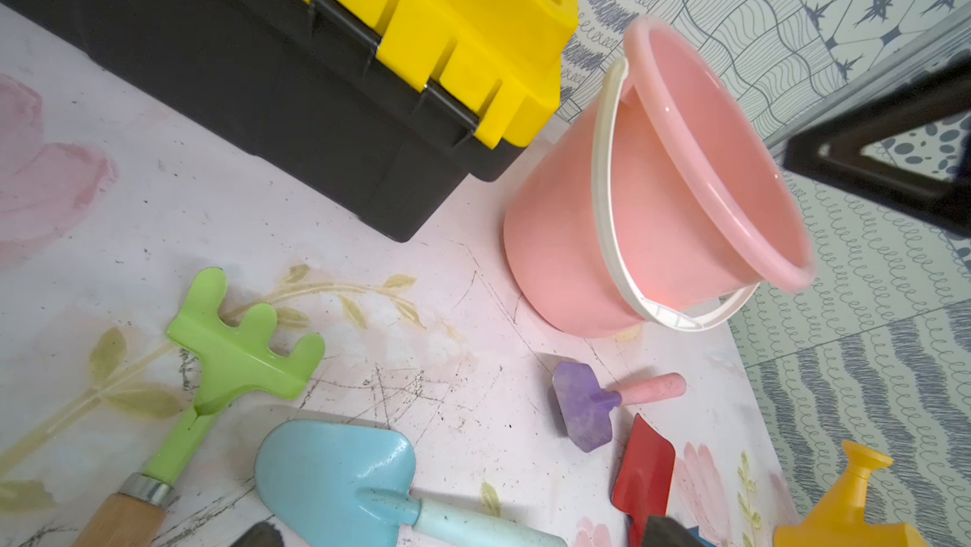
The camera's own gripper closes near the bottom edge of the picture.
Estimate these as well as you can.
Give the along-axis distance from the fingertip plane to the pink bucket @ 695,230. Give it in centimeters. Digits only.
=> 17.8
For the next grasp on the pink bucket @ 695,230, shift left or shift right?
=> right
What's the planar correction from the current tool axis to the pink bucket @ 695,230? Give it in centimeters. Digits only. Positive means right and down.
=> 14.7, -2.9
